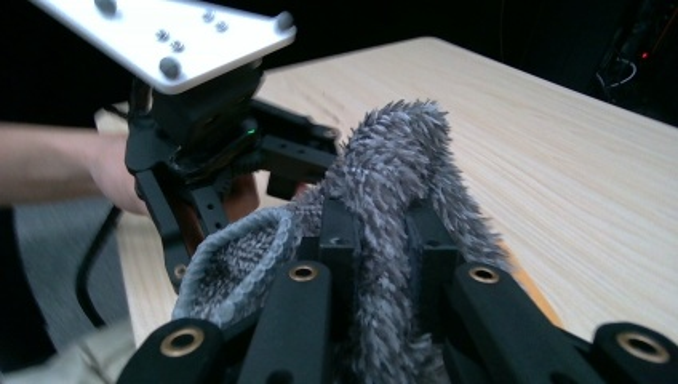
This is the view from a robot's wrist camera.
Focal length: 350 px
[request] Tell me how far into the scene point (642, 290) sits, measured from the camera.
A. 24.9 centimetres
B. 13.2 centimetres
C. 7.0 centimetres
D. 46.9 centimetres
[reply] A
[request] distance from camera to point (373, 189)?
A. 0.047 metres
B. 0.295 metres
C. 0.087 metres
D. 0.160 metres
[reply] C
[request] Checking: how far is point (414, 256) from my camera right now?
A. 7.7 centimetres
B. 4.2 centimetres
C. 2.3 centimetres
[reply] A
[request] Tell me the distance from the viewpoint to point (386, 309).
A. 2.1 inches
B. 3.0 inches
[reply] B
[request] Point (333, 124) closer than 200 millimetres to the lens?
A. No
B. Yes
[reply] A
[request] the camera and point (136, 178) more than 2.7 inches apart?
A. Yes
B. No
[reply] A
